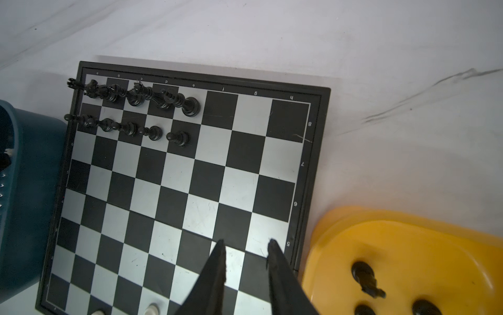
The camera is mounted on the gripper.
Input: Placing a thin print of this photo face down on a lightbox and looking down through the paper, which side would the board at (151,199) appear on: right or left?
A. right
B. left
Output: A
Input: Suppose you stand behind the camera facing the same way. Which shoulder, right or left, is the board at (151,199) closer to?
A. left
B. right
Output: A
